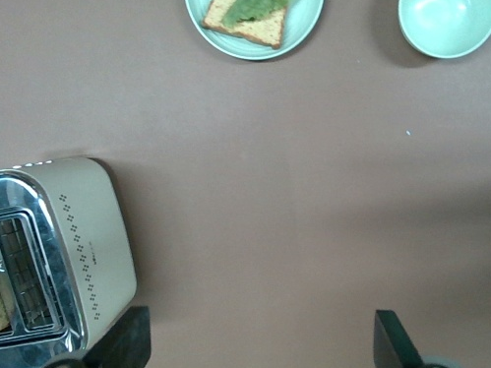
<question>With 5.9 inches more along my pointing direction, would I still be short of the toaster at (51,256)?</question>
<answer>yes</answer>
<question>lateral offset of the toaster at (51,256) from the gripper fingers? (in inches) Use signs: + is right.</question>
<answer>-10.4</answer>
